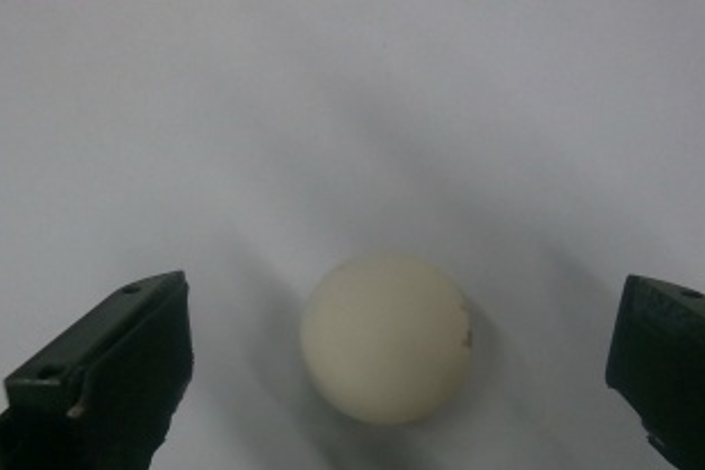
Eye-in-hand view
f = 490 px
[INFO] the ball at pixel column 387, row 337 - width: 0.04 m
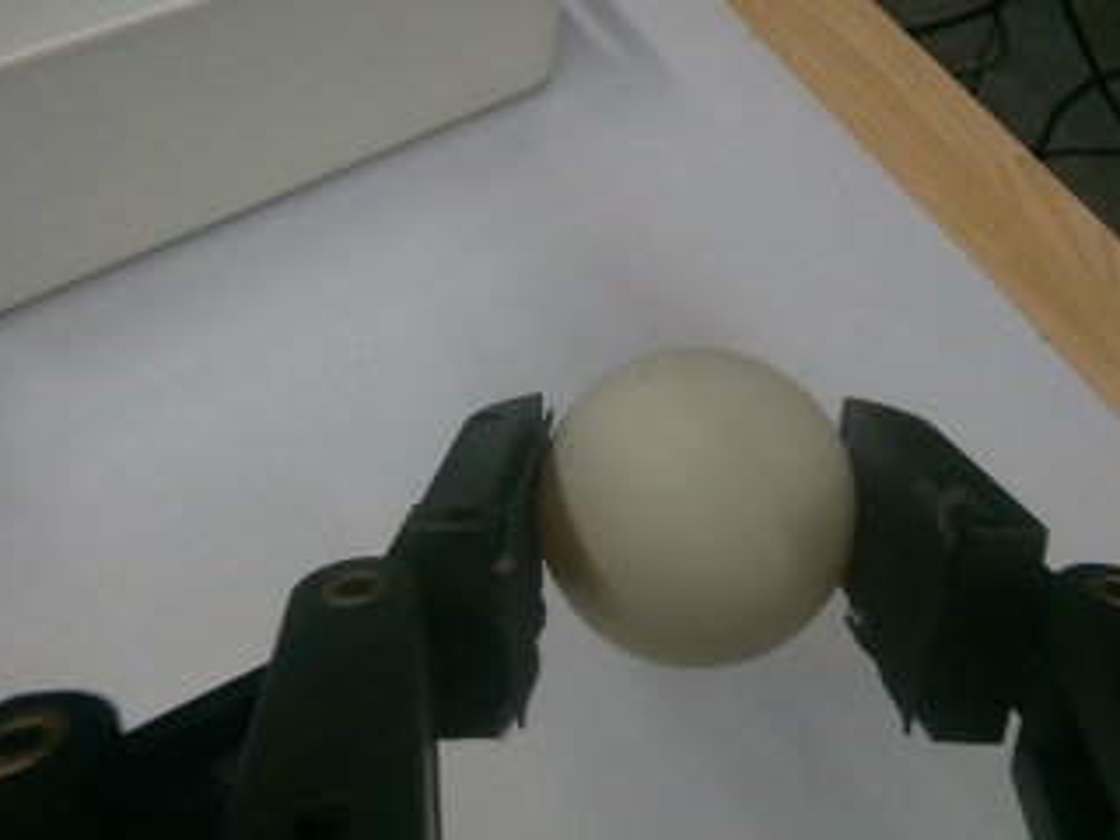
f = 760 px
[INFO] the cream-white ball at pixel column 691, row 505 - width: 0.04 m
